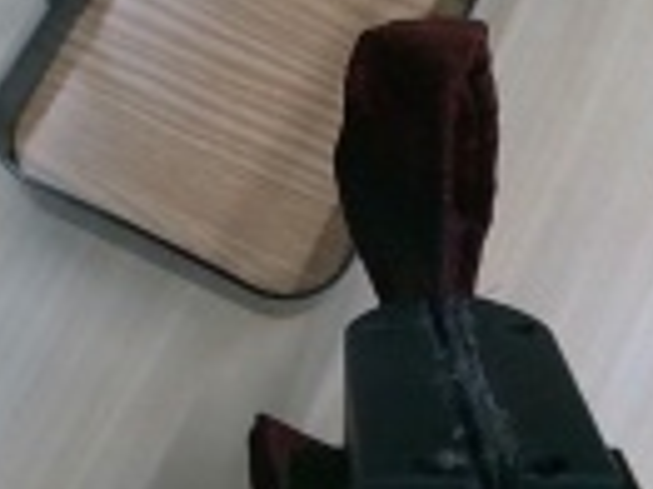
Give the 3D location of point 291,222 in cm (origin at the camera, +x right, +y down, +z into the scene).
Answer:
(-0.9, -0.6, 29.4)

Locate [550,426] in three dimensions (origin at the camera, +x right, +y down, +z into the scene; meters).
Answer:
(0.019, 0.015, 0.090)

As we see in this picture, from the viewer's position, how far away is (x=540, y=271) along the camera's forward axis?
308 mm

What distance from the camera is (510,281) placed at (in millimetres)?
307

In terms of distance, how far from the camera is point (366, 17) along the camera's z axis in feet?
1.016

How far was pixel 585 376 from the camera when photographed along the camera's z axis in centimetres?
30.2

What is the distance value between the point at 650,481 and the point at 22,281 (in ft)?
0.595

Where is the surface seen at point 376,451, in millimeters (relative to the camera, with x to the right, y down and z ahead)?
(4, 17, 86)

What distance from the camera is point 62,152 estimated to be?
29.3cm

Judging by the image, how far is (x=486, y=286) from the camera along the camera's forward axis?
1.001 feet

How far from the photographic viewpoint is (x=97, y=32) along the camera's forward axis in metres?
0.301

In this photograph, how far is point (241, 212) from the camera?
0.294 metres

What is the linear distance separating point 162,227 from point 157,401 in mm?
47

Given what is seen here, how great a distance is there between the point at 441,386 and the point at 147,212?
0.201 metres

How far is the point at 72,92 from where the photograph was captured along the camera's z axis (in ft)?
0.971
